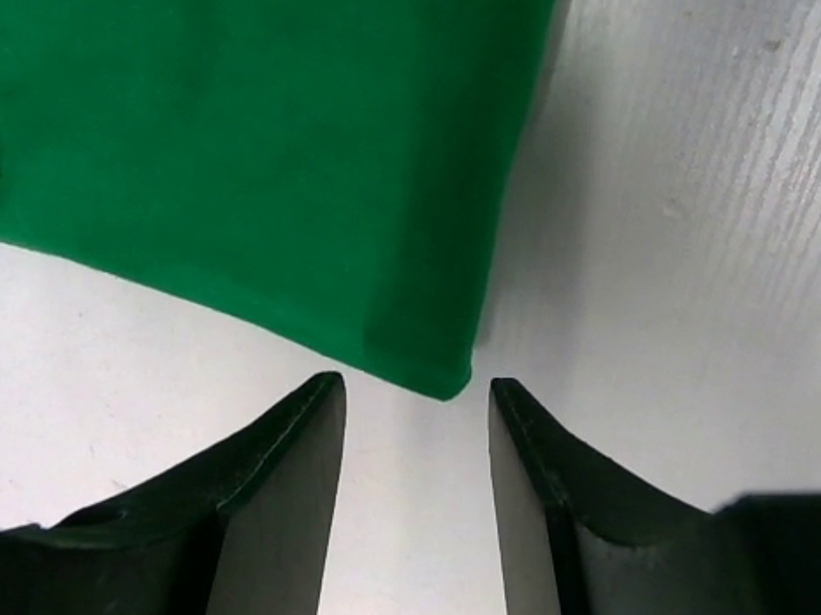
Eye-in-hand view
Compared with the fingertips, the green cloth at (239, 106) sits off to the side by 43 mm left.
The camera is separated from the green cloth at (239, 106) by 165 mm.
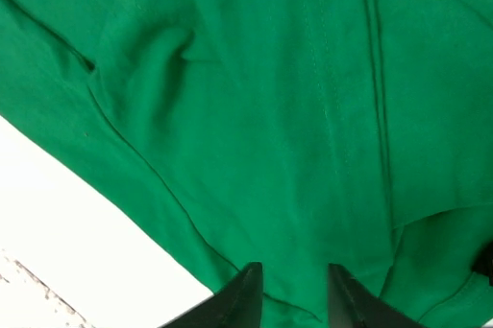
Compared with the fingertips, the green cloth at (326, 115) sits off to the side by 14 mm right.
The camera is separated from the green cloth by 167 mm.
